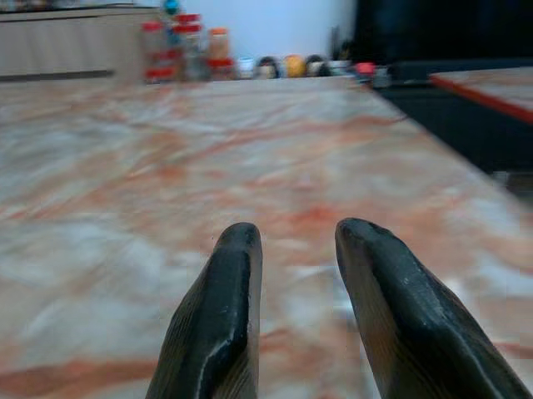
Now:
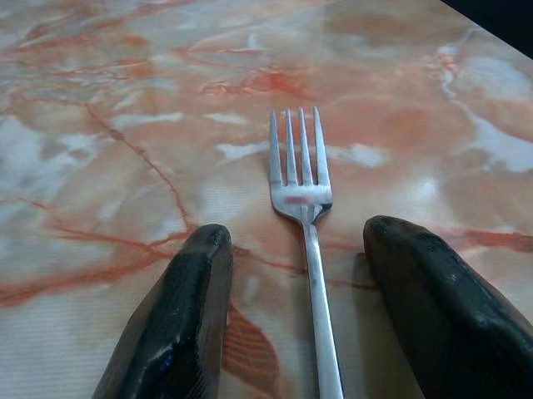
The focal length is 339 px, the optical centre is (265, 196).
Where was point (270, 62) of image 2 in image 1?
[319, 197]
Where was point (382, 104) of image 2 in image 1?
[407, 236]
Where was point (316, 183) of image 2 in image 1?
hidden
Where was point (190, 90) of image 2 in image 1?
[263, 218]
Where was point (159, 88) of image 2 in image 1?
[240, 215]
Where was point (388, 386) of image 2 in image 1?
on the gripper
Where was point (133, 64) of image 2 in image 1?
[217, 194]
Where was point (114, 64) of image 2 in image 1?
[202, 193]
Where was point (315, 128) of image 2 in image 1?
hidden
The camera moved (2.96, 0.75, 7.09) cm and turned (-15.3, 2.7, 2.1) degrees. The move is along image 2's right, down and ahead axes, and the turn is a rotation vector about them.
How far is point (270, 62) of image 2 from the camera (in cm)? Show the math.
Same point in image 1: (319, 197)
Lens distortion: small
Corrected for the turn = (319, 197) rotated by (15.3, -2.7, -2.1) degrees = (303, 103)
Disparity in y = 103 - 62 = 41 px
Pixels from centre = 103 - 196 = -93 px
Depth = (focal length * move down - pixels from centre * move ahead) / disparity = (339 * 0.75 - (-93) * 7.09) / 41 = (254.25 - (-659.37)) / 41 = 913.62 / 41 = 22.3 cm
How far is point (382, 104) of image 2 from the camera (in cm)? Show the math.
Same point in image 1: (407, 236)
Lens distortion: small
Corrected for the turn = (407, 236) rotated by (15.3, -2.7, -2.1) degrees = (389, 140)
Disparity in y = 140 - 104 = 36 px
Pixels from centre = 140 - 196 = -56 px
Depth = (focal length * move down - pixels from centre * move ahead) / disparity = (339 * 0.75 - (-56) * 7.09) / 36 = (254.25 - (-397.04)) / 36 = 651.29 / 36 = 18.1 cm
